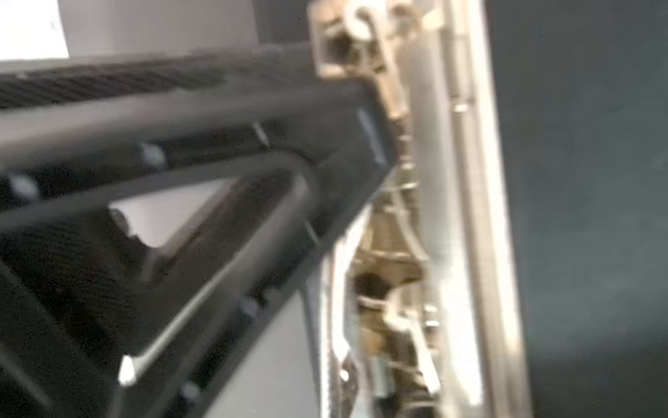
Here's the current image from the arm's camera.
Q: Range to the point at (402, 97)? (Unit: millimeters) Use a full sentence.
A: From the viewpoint of this photo, the point at (402, 97) is 85mm away.
Q: What's the z-distance of the point at (465, 35) from the camera? (Unit: millimeters) Use a full sentence.
A: The distance from the camera to the point at (465, 35) comes out to 75mm.
Q: does the point at (455, 188) exceed 60mm in distance from the camera
Reply YES or NO.
A: YES
Q: Judging from the image, how far is the point at (464, 307) from the point at (455, 188)? (Unit: millimeters) Use a full sentence.
A: In the real scene, the point at (464, 307) and the point at (455, 188) are separated by 18mm, point to point.
